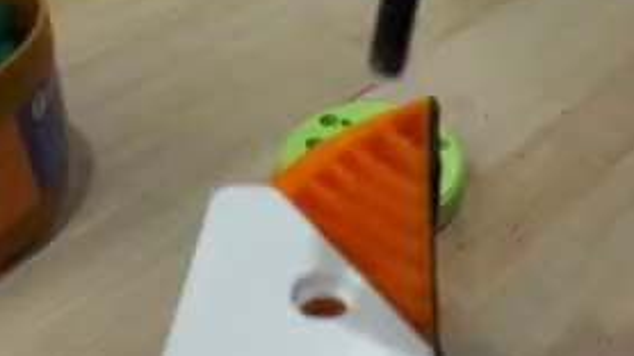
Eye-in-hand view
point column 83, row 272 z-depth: 38.6 cm.
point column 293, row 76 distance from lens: 48.5 cm.
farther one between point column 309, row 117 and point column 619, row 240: Point column 309, row 117.
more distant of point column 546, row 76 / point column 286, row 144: Point column 546, row 76.
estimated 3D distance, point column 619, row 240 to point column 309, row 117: 17.6 cm.
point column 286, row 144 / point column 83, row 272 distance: 10.5 cm.
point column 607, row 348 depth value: 33.9 cm.
